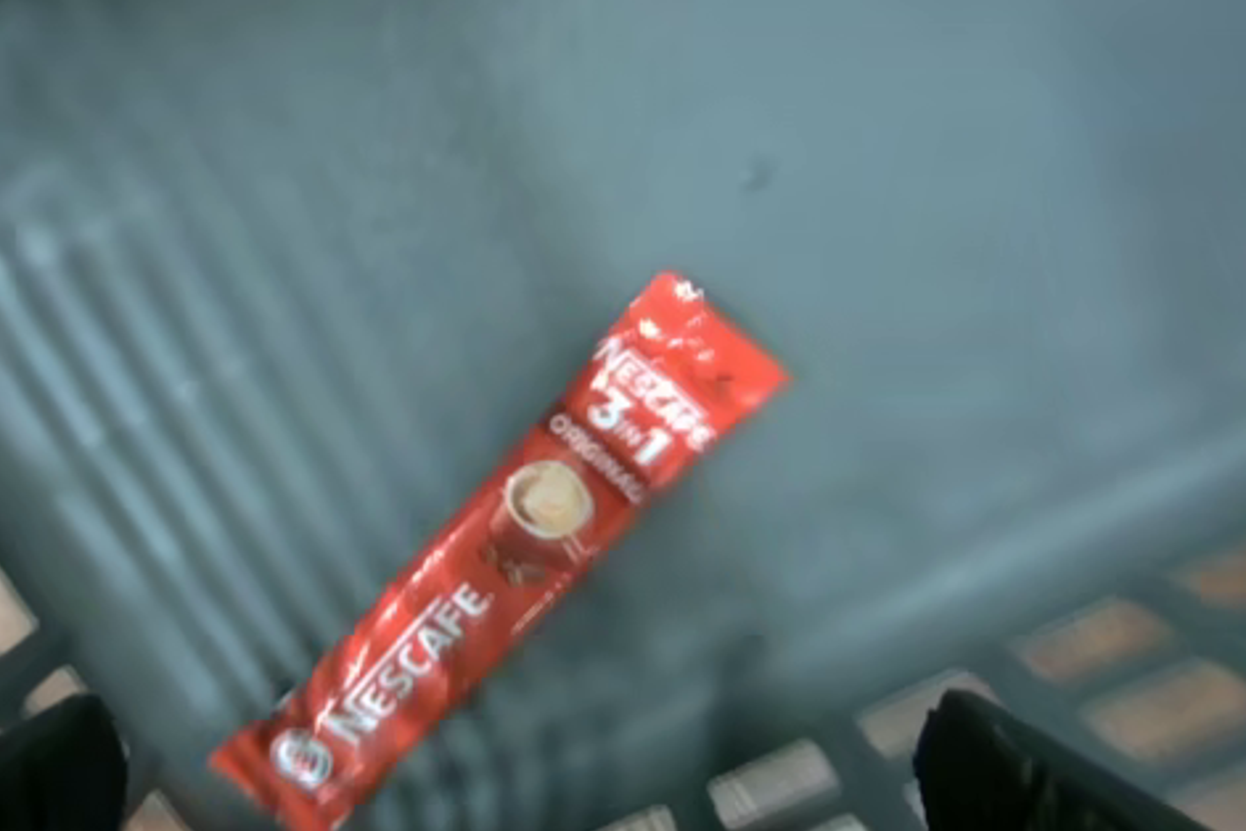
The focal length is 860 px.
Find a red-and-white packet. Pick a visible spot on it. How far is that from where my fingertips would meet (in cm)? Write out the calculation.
Where the fingertips would meet: pixel (516, 740), depth ≈ 9.5 cm
Red-and-white packet: pixel (678, 377), depth ≈ 18.1 cm
Forward = object depth - fingertip depth = 18.1 - 9.5 = 8.6 cm
Right of the fingertips ≈ 3.3 cm
Down from the fingertips ≈ -4.6 cm
Straight-line distance = sqrt(forward^2 + right^2 + down^2) = sqrt(8.6^2 + 3.3^2 + (-4.6)^2) = 10.3 cm
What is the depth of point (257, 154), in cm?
17.8
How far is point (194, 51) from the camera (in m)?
0.173
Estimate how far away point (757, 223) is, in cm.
18.0
